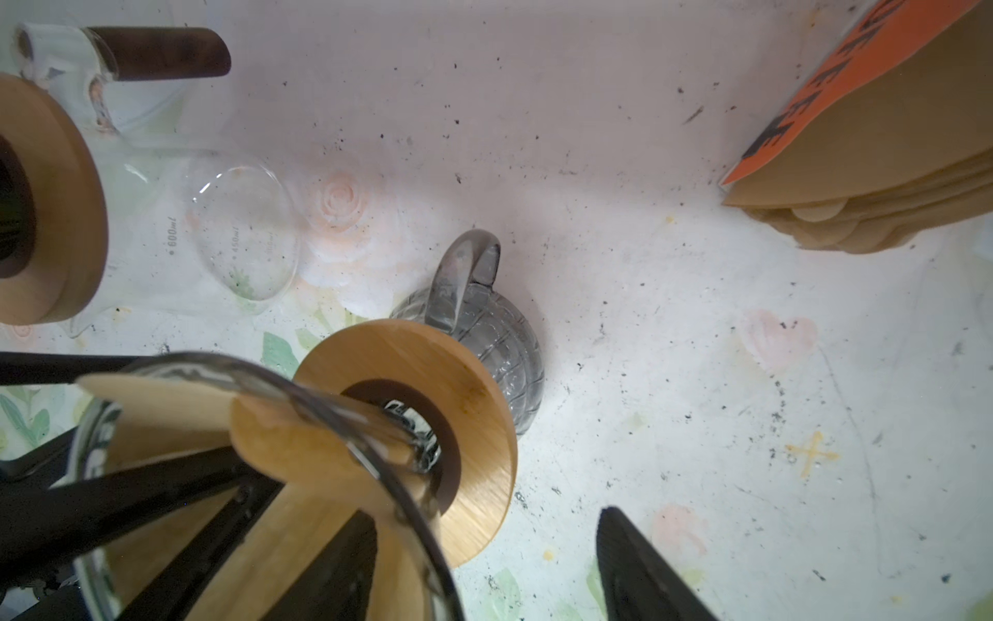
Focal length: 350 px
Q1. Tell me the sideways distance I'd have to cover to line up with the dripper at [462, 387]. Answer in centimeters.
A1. 0.7 centimeters left

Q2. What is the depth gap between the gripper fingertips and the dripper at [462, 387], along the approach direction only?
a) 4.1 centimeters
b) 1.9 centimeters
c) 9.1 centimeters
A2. a

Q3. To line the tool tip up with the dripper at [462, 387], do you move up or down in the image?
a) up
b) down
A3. a

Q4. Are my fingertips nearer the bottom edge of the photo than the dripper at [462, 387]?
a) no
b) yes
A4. b

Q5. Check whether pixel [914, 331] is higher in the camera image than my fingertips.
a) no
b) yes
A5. b

